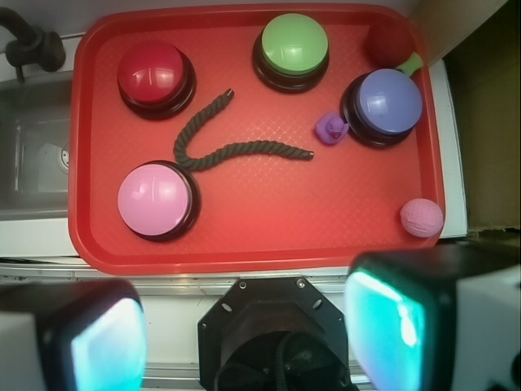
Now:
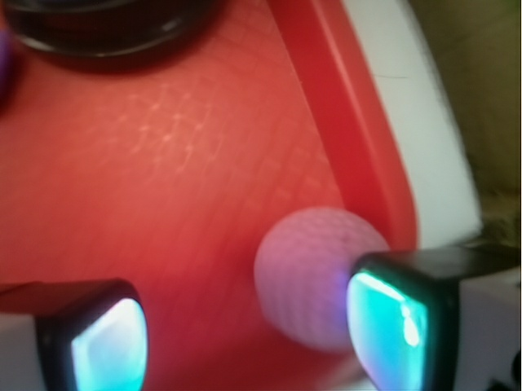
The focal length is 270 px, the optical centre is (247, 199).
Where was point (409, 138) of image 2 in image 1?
[446, 191]
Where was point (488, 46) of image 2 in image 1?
[482, 168]
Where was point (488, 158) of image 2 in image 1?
[474, 207]
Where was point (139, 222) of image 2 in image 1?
[356, 190]
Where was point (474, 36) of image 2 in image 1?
[478, 163]
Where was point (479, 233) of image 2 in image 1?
[464, 234]
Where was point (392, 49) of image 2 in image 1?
[448, 160]
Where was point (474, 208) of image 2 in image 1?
[464, 224]
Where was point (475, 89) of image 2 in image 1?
[474, 181]
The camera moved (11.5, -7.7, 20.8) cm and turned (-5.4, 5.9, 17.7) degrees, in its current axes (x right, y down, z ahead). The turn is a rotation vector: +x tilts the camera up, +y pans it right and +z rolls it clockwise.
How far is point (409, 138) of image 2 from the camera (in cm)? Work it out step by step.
Same point in image 1: (446, 191)
Lens distortion: too large to triangulate
Depth ≈ 10.7 cm
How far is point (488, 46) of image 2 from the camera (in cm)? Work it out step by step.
Same point in image 1: (482, 168)
Lens distortion: too large to triangulate
Depth ≈ 9.2 cm
